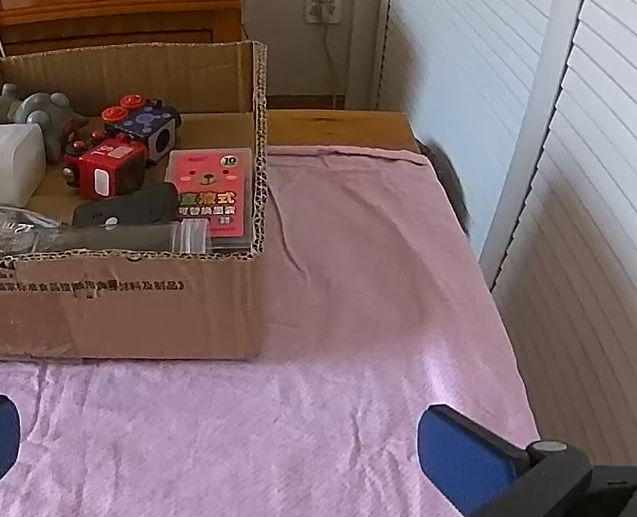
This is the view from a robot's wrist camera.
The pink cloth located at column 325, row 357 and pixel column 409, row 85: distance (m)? about 0.958 metres
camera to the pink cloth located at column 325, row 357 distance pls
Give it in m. about 0.330 metres
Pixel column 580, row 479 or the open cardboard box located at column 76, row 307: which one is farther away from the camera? the open cardboard box located at column 76, row 307
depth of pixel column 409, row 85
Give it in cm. about 118.6 centimetres
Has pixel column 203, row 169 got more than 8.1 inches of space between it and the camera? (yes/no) yes
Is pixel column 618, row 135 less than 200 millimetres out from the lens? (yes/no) no
